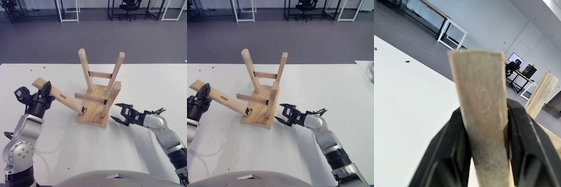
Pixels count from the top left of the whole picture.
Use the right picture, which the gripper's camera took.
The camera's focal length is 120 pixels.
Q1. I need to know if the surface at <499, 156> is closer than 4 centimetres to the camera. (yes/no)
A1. no

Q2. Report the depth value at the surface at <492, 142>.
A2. About 6.4 centimetres.

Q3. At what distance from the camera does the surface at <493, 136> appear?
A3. Looks like 6.3 centimetres.

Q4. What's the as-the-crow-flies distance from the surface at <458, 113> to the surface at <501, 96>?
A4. Best guess: 2.8 centimetres.

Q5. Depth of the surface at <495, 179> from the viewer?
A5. Maybe 7.3 centimetres.

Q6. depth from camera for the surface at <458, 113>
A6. It's about 7.2 centimetres away.

